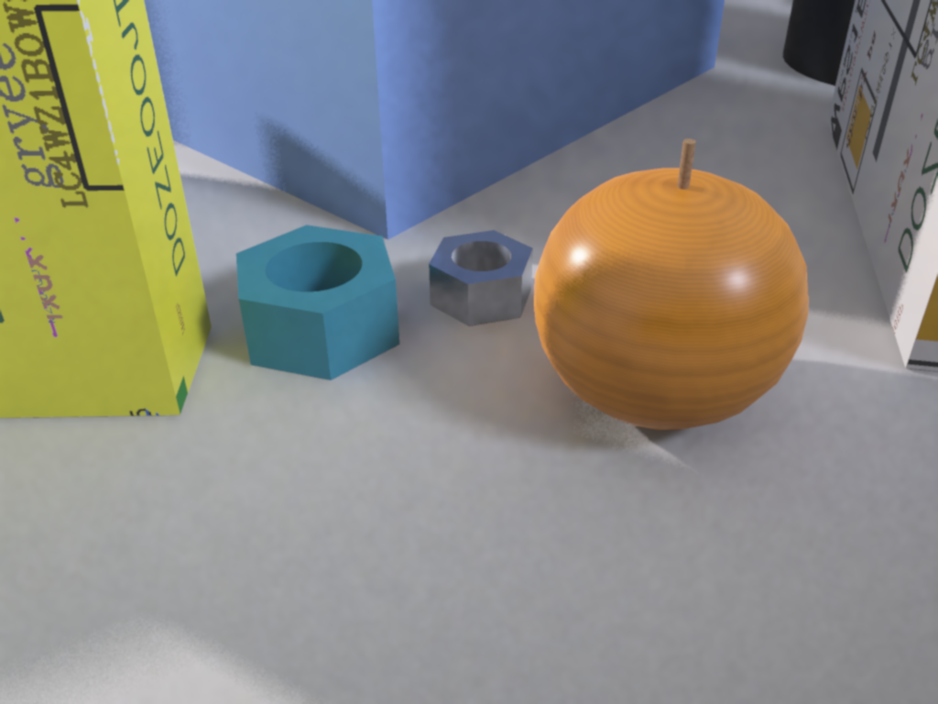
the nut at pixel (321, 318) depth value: 222 millimeters
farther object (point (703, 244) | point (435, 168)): point (435, 168)
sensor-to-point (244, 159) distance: 325 millimeters
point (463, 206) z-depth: 307 millimeters
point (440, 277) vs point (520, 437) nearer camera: point (520, 437)
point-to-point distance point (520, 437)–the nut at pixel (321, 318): 55 millimeters
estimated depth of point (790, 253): 193 millimeters
